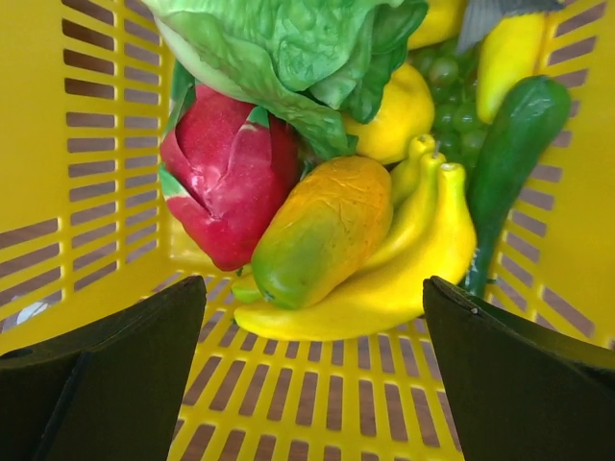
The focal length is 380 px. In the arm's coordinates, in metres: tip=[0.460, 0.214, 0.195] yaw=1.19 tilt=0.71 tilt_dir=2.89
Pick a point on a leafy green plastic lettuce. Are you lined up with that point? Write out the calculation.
Leafy green plastic lettuce: pixel (306, 60)
Going straight down, the gripper lands at: (324, 250)
Offset right in the image ~ -0.006 m
Offset up in the image ~ 0.091 m
Image right, in the arm's axes = (cos(yaw), sin(yaw)) = (cos(1.19), sin(1.19)) = (0.372, 0.928)
Image up, in the arm's axes = (-sin(yaw), cos(yaw)) = (-0.928, 0.372)
Move = offset right * image right + offset up * image up = -0.006 * (0.372, 0.928) + 0.091 * (-0.928, 0.372) = (-0.087, 0.028) m
New position = tip + move = (0.460, 0.214) + (-0.087, 0.028) = (0.373, 0.242) m
Length of the move = sqrt((-0.087)**2 + 0.028**2) = 0.091 m
Lined up (within 0.02 m)? 0.091 >= 0.02, so no
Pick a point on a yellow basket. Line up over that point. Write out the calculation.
Yellow basket: pixel (92, 242)
Going straight down, the gripper lands at: (324, 250)
Offset right in the image ~ -0.155 m
Offset up in the image ~ -0.003 m
Image right, in the arm's axes = (cos(yaw), sin(yaw)) = (cos(1.19), sin(1.19)) = (0.372, 0.928)
Image up, in the arm's axes = (-sin(yaw), cos(yaw)) = (-0.928, 0.372)
Move = offset right * image right + offset up * image up = -0.155 * (0.372, 0.928) + (-0.003) * (-0.928, 0.372) = (-0.055, -0.145) m
New position = tip + move = (0.460, 0.214) + (-0.055, -0.145) = (0.405, 0.069) m
Length of the move = sqrt((-0.055)**2 + (-0.145)**2) = 0.155 m
Lined up to begin with (within 0.02 m)? 0.155 >= 0.02, so no
